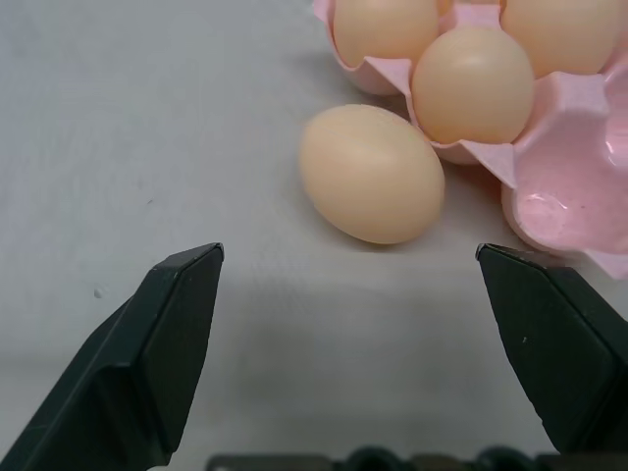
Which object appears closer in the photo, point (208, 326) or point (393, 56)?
point (208, 326)

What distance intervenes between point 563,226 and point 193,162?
0.13 m

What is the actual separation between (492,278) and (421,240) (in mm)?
39

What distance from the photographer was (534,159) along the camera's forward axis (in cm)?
13.2

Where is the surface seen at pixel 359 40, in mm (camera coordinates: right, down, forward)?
(16, -70, 136)

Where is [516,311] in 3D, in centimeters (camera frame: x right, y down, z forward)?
(4.5, 1.6, 8.5)

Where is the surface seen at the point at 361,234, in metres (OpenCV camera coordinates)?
(0.015, -0.001, 0.123)

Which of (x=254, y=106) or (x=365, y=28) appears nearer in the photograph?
(x=365, y=28)

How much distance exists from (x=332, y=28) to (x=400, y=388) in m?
0.13

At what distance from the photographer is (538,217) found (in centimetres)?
13.4

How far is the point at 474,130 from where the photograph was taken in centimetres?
12.1

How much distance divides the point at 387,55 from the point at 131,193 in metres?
0.10

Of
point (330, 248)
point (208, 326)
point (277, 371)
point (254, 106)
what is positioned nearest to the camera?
point (208, 326)

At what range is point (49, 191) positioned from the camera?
0.14 metres

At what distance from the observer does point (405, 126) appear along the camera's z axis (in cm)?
12.1

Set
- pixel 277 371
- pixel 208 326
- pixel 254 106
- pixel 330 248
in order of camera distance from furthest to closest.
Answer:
pixel 254 106 → pixel 330 248 → pixel 277 371 → pixel 208 326

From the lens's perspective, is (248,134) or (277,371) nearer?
(277,371)

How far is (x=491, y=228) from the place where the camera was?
0.14 meters

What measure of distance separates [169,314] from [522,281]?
7.2 cm

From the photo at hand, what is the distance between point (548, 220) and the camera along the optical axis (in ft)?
0.44

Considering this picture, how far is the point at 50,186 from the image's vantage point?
137mm

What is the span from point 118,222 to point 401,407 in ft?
0.36

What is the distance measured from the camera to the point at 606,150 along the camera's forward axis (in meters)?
0.13
